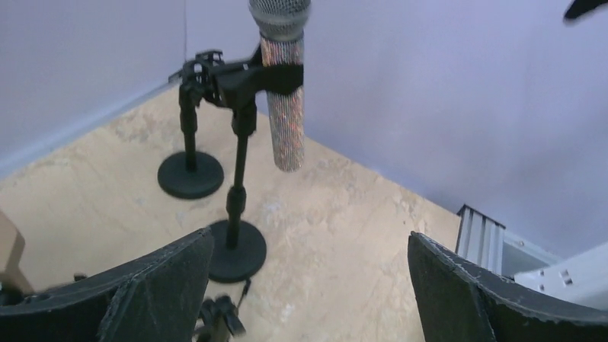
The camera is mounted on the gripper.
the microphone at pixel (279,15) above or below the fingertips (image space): Above
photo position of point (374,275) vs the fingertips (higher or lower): Lower
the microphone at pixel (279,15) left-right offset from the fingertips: Left by 2.9 cm
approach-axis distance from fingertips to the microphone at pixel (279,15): 18.3 cm
